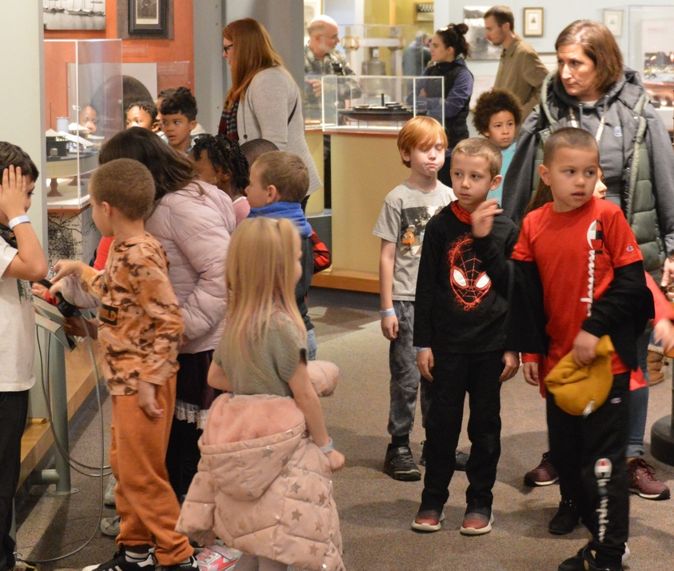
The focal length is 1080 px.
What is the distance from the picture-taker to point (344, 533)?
3.70 metres

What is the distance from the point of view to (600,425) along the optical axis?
3058 mm

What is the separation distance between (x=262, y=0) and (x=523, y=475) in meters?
4.52

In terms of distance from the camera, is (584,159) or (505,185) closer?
(584,159)

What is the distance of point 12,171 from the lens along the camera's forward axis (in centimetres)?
305

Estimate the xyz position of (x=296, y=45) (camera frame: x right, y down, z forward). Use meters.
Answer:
(-0.29, -1.73, 7.77)

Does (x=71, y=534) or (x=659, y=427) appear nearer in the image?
(x=71, y=534)

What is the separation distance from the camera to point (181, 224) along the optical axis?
3.23m

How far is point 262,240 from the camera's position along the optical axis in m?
2.47

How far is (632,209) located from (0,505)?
226 cm

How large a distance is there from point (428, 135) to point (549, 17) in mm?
7492

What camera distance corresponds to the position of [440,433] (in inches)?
142

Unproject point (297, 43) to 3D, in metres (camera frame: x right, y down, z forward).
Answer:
(-0.29, -1.75, 7.80)

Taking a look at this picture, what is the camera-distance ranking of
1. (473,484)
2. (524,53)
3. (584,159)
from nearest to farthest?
1. (584,159)
2. (473,484)
3. (524,53)

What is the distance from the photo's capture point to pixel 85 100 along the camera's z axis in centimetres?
558

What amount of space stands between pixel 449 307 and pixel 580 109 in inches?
33.6

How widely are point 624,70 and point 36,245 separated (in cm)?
209

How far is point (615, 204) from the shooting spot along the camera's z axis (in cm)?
342

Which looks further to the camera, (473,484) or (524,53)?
(524,53)

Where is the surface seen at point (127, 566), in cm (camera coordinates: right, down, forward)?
(-64, 86, 331)

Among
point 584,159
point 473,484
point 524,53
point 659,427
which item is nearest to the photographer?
point 584,159

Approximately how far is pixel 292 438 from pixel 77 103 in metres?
3.46

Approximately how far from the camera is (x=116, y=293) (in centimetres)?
303
